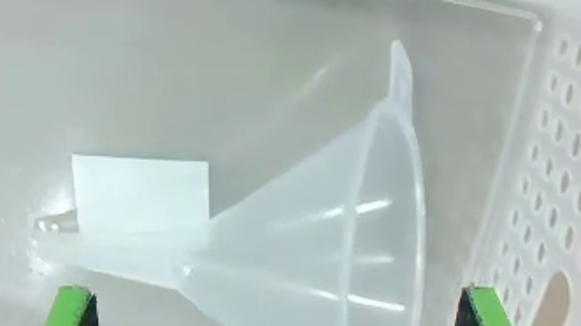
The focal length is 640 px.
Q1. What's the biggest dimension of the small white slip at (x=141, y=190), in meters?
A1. 0.051 m

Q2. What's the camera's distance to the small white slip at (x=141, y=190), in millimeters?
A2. 227 mm

